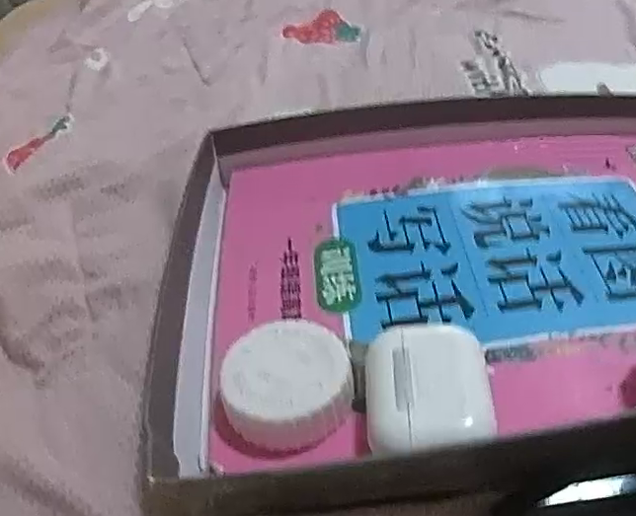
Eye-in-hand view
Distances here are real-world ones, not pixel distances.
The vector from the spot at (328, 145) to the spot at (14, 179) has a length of 22 cm.
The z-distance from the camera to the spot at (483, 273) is 27 cm.
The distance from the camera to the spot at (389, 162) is 35 cm.
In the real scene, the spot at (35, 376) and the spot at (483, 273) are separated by 22 cm, point to point.
